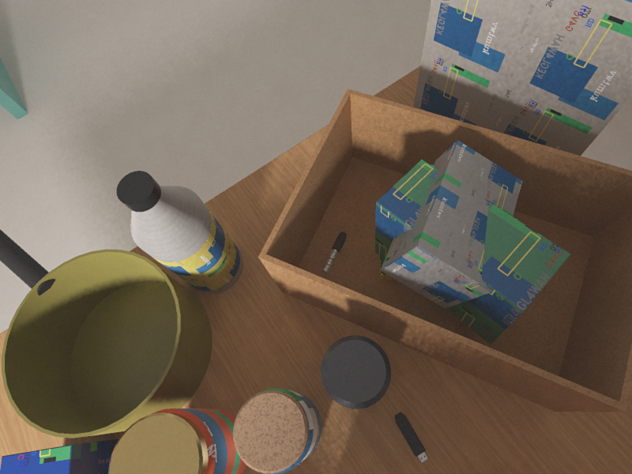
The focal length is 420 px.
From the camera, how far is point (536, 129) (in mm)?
441

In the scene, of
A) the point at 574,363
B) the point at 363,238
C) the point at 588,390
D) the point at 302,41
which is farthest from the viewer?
the point at 302,41

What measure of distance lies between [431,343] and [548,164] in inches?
7.94

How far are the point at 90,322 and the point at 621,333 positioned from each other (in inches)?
20.76

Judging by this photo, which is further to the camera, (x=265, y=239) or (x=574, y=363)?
(x=265, y=239)

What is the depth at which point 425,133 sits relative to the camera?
0.43 metres

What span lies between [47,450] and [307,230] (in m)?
0.31

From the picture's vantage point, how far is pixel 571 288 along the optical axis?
44.6 centimetres

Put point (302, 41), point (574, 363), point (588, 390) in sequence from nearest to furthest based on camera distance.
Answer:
point (588, 390) < point (574, 363) < point (302, 41)

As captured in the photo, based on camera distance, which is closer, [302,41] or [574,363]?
[574,363]

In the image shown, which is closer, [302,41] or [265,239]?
[265,239]

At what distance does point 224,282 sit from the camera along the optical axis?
46.8 centimetres

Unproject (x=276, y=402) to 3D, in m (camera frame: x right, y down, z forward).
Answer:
(-0.031, 0.133, 0.337)

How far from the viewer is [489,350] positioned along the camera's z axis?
32.1 centimetres

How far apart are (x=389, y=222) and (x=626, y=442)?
30.3 centimetres

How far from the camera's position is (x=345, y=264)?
0.48 metres

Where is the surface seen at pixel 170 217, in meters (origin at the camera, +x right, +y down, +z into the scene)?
(-0.121, -0.016, 0.348)

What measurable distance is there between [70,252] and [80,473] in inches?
50.54

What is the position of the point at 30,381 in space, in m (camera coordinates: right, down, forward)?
(-0.275, 0.139, 0.403)

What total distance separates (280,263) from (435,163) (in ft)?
0.57

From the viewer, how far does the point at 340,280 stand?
476mm

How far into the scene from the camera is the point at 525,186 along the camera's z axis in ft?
1.44

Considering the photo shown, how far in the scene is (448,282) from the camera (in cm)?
34.1
